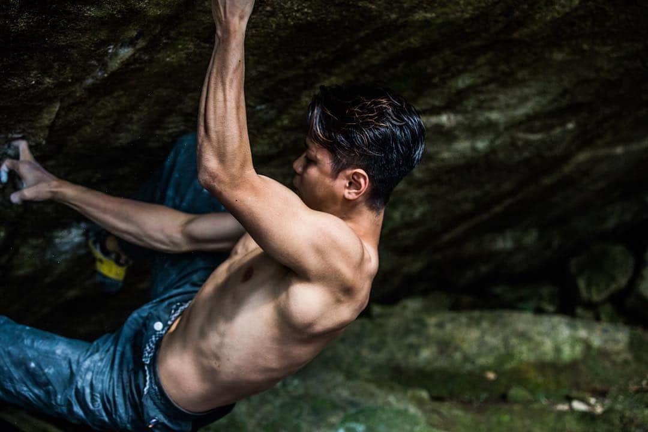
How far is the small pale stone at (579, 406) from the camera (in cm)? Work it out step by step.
Edges: (569, 403), (591, 409)
Real span ≈ 15.0 cm
Apparent span = √((591 − 569)² + (409 − 403)²) = 23 px
Focal length ≈ 770 px
Depth = focal length × real span / apparent span = 770 × 15.0 / 23 = 502.2 cm
